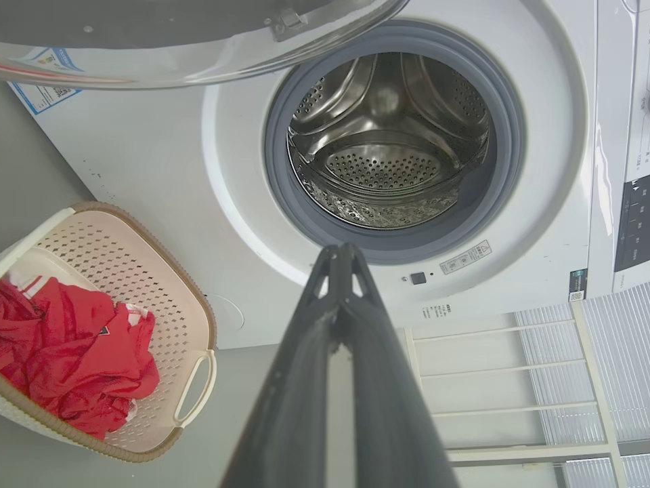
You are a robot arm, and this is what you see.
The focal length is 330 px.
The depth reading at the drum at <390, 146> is 789 millimetres.
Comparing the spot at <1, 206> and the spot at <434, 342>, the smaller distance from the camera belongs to the spot at <1, 206>.
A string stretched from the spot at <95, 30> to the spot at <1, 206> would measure 361 millimetres.
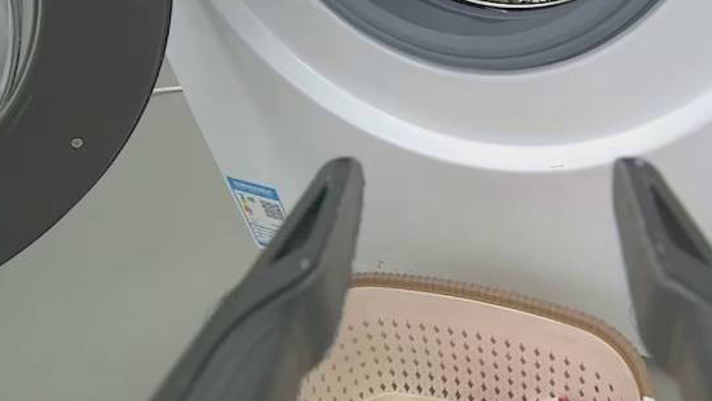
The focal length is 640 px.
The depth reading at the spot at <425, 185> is 563 millimetres.
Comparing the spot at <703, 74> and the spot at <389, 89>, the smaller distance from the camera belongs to the spot at <703, 74>.
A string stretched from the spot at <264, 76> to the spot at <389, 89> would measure 118 millimetres.
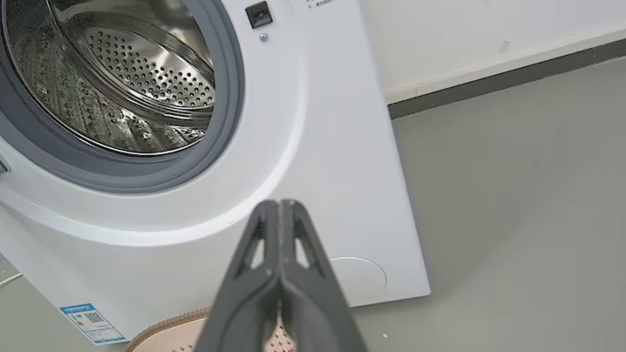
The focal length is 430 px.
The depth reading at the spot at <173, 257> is 618 millimetres.
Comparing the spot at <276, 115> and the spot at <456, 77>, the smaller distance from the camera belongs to the spot at <276, 115>.
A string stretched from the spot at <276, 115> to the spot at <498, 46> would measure 745 millimetres.
